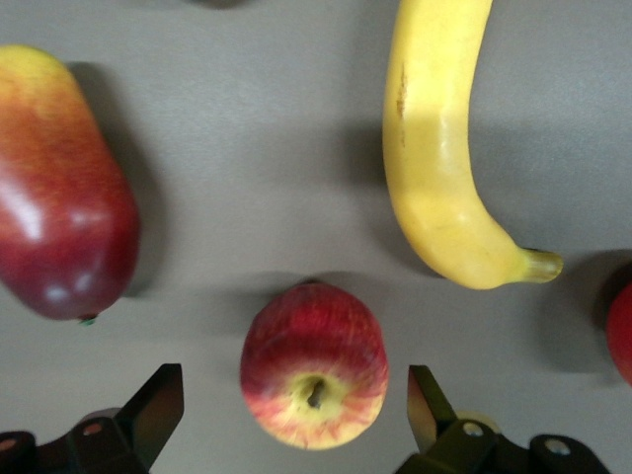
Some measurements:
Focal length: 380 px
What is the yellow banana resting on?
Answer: A plain grey surface.
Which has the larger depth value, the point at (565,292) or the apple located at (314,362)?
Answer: The point at (565,292)
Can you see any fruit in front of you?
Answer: Yes, several pieces.
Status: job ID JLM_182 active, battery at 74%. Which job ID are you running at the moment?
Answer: I'm running job ID JLM_182.
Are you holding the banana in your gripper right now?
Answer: No, the banana is lying on the grey surface.
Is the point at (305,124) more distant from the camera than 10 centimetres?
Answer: Yes
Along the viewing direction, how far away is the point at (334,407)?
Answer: 16.6 centimetres
